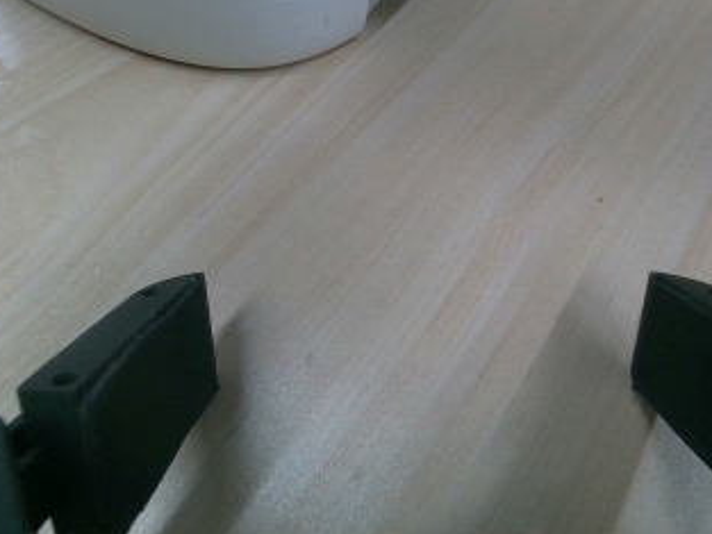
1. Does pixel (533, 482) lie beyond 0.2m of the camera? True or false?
false
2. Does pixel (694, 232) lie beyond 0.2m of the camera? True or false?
false
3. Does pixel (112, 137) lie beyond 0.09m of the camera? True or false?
true
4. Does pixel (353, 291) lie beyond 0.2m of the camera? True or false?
false
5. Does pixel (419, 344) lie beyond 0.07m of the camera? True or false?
true
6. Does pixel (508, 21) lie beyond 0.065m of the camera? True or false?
true
